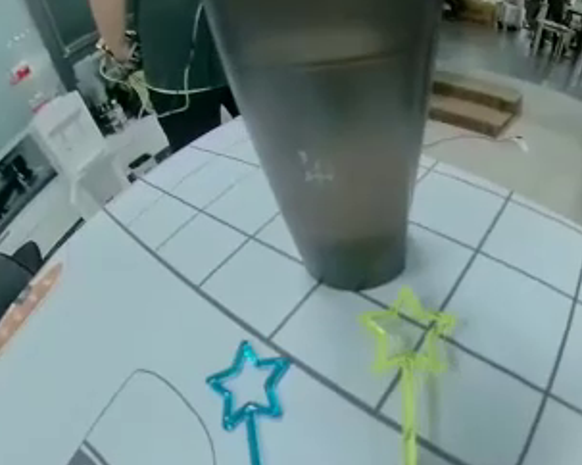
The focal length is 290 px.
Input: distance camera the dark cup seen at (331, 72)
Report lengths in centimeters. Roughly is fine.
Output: Close to 9 centimeters.
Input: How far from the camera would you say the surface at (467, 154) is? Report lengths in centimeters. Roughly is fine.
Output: I'd estimate 171 centimeters.
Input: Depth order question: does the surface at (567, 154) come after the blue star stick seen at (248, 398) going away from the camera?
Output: Yes
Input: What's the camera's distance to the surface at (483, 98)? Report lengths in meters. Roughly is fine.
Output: Roughly 1.96 meters.
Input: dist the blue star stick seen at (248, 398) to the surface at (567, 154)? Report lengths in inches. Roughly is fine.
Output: Around 100 inches, point to point.
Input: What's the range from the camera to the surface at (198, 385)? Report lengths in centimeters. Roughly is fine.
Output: The depth is 15 centimeters.
